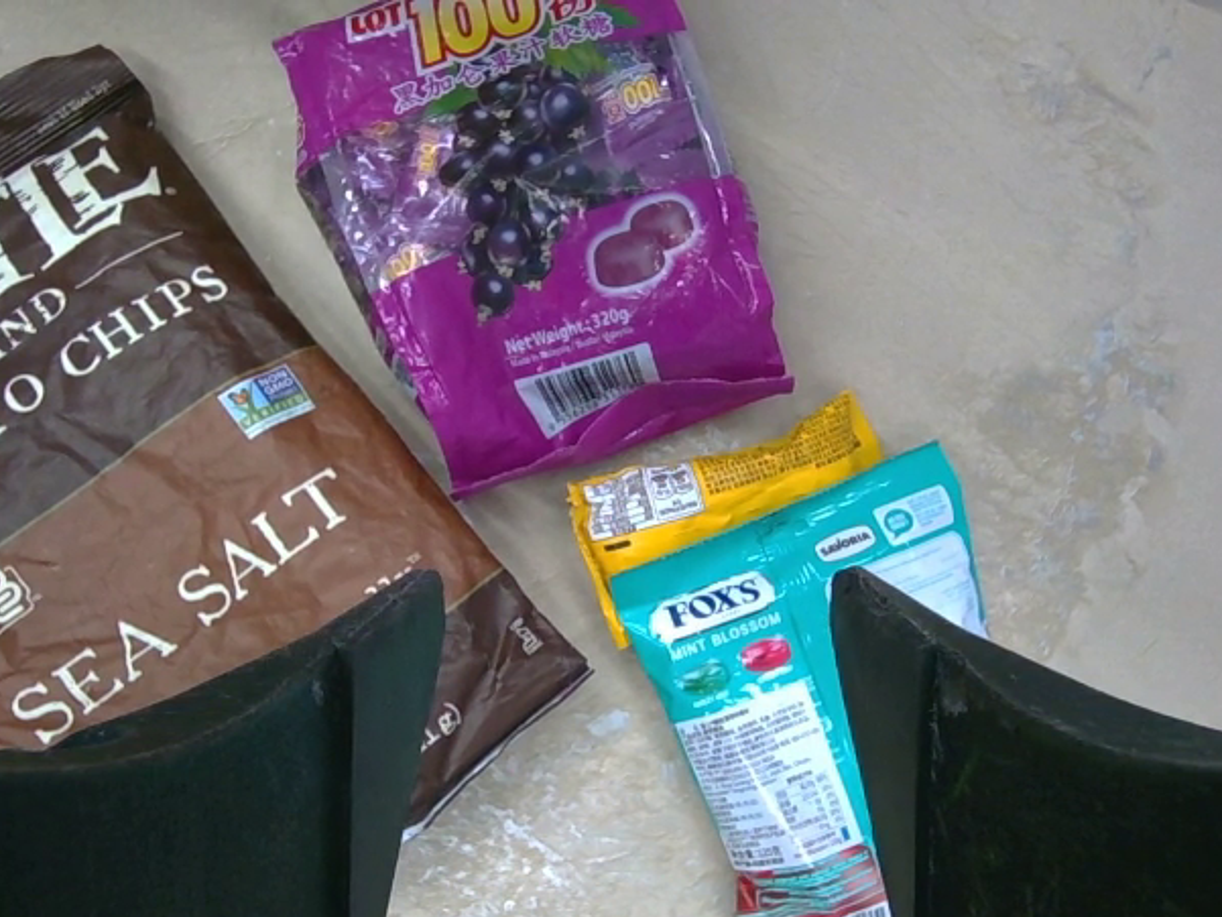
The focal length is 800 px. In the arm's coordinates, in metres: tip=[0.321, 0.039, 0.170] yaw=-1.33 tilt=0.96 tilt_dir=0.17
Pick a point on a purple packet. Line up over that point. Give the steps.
Purple packet: pixel (521, 188)
Going straight down, the gripper lands at: (601, 569)
Offset right in the picture ≈ -0.027 m
Offset up in the picture ≈ 0.120 m
Picture right, in the arm's axes = (cos(yaw), sin(yaw)) = (cos(-1.33), sin(-1.33)) = (0.238, -0.971)
Picture up, in the arm's axes = (-sin(yaw), cos(yaw)) = (0.971, 0.238)
Move = offset right × picture right + offset up × picture up = -0.027 × (0.238, -0.971) + 0.120 × (0.971, 0.238) = (0.110, 0.055) m
Target = tip + move = (0.321, 0.039) + (0.110, 0.055) = (0.431, 0.094) m
Distance to move = √(0.110² + 0.055²) = 0.123 m
Lined up before moving (within 0.02 m)? 0.123 ≥ 0.02, so no
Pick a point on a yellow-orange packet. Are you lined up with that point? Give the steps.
Yellow-orange packet: pixel (635, 517)
Going straight down, the gripper lands at: (601, 569)
Offset right in the picture ≈ 0.012 m
Offset up in the picture ≈ 0.019 m
Picture right, in the arm's axes = (cos(yaw), sin(yaw)) = (cos(-1.33), sin(-1.33)) = (0.238, -0.971)
Picture up, in the arm's axes = (-sin(yaw), cos(yaw)) = (0.971, 0.238)
Move = offset right × picture right + offset up × picture up = 0.012 × (0.238, -0.971) + 0.019 × (0.971, 0.238) = (0.021, -0.007) m
Target = tip + move = (0.321, 0.039) + (0.021, -0.007) = (0.342, 0.032) m
Distance to move = √(0.021² + (-0.007)²) = 0.022 m
Lined up (within 0.02 m)? 0.022 ≥ 0.02, so no
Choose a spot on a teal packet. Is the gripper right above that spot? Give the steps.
Teal packet: pixel (724, 619)
Going straight down, the gripper lands at: (601, 569)
Offset right in the picture ≈ 0.043 m
Offset up in the picture ≈ -0.017 m
Picture right, in the arm's axes = (cos(yaw), sin(yaw)) = (cos(-1.33), sin(-1.33)) = (0.238, -0.971)
Picture up, in the arm's axes = (-sin(yaw), cos(yaw)) = (0.971, 0.238)
Move = offset right × picture right + offset up × picture up = 0.043 × (0.238, -0.971) + (-0.017) × (0.971, 0.238) = (-0.006, -0.046) m
Target = tip + move = (0.321, 0.039) + (-0.006, -0.046) = (0.315, -0.007) m
Distance to move = √((-0.006)² + (-0.046)²) = 0.046 m
Lined up (within 0.02 m)? 0.046 ≥ 0.02, so no
